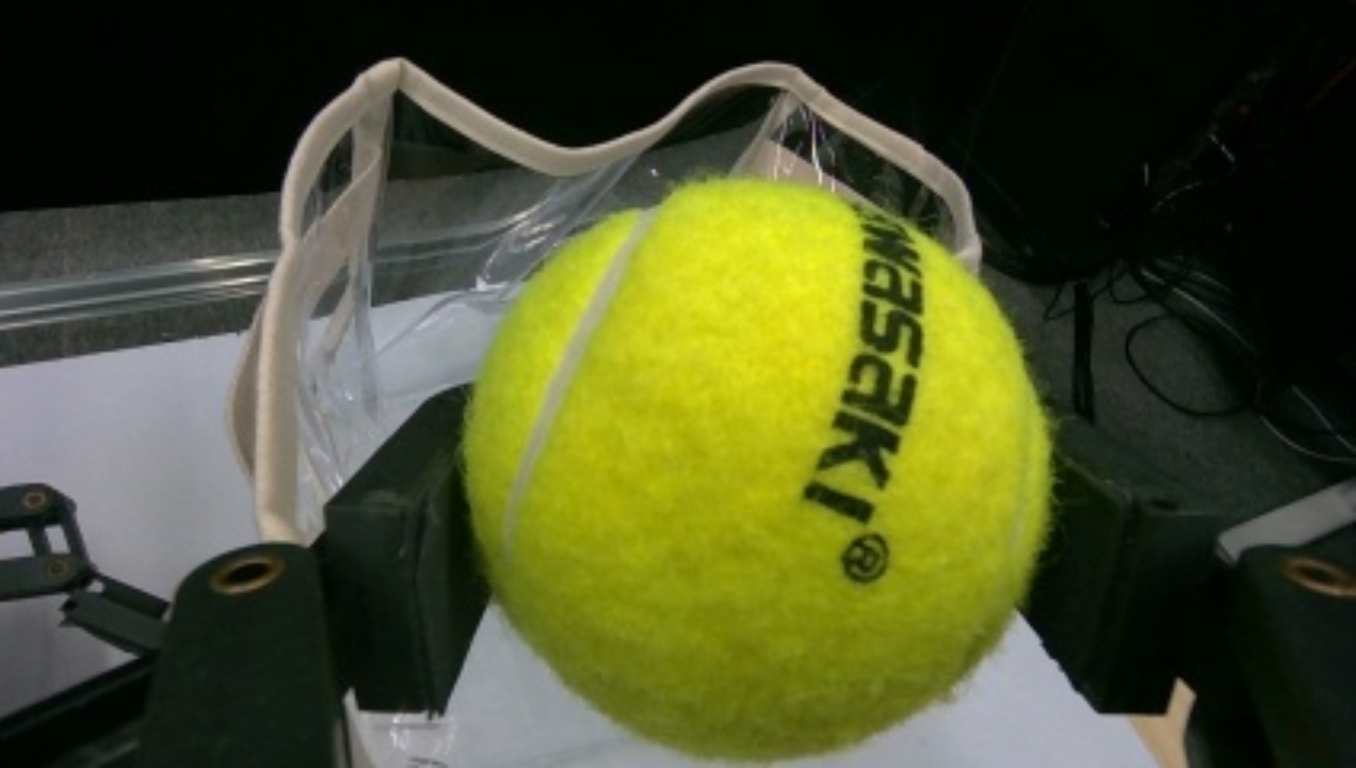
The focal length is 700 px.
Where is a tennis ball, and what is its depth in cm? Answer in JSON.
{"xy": [756, 440], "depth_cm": 5.9}
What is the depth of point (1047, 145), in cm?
136.8
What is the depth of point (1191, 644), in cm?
7.1
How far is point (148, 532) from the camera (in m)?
0.318
